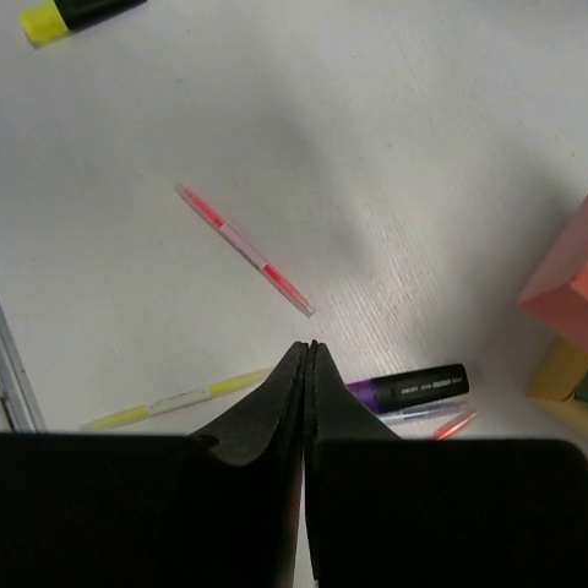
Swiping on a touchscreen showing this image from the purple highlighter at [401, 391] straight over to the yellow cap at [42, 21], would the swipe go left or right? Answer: Left
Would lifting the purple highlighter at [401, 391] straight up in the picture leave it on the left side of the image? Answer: No
